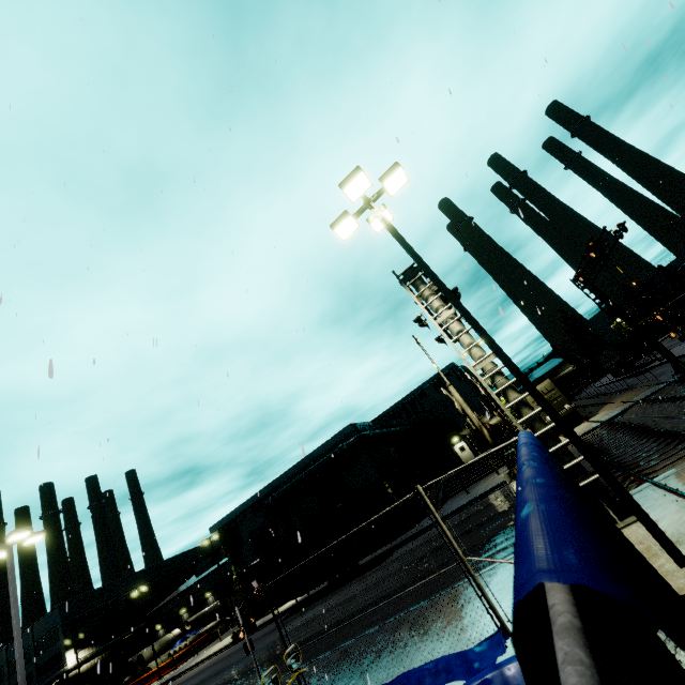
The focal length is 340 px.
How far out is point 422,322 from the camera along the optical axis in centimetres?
1455

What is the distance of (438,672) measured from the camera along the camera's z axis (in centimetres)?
669

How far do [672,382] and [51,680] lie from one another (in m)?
77.8

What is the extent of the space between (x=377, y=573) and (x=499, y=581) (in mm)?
15697

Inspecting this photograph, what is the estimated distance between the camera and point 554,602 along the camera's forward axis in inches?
19.1

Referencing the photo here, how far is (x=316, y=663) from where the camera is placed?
12.0 metres

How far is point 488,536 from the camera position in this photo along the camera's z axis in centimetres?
1483

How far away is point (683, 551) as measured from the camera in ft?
19.4

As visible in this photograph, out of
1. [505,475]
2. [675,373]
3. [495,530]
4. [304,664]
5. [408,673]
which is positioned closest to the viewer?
[408,673]

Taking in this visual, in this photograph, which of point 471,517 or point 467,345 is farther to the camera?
point 471,517

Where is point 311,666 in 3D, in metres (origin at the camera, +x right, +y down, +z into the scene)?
(-1.06, 11.30, 11.95)

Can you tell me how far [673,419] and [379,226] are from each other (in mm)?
15238

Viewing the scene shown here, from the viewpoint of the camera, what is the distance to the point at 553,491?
0.96 m

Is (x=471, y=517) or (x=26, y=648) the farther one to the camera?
(x=26, y=648)

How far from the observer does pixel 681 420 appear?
13836 millimetres

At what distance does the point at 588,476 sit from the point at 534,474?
9.52 meters

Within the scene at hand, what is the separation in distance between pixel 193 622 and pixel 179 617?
10280 mm

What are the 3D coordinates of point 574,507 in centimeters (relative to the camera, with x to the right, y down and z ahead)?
(57, 41, 84)

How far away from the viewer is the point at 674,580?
5.39 meters

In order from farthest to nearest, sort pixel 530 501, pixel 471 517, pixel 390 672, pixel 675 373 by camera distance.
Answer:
1. pixel 675 373
2. pixel 471 517
3. pixel 390 672
4. pixel 530 501

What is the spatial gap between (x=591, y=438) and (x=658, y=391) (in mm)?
5417

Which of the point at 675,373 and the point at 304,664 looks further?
the point at 675,373

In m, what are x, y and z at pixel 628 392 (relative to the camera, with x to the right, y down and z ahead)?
(22.83, 3.97, 27.31)
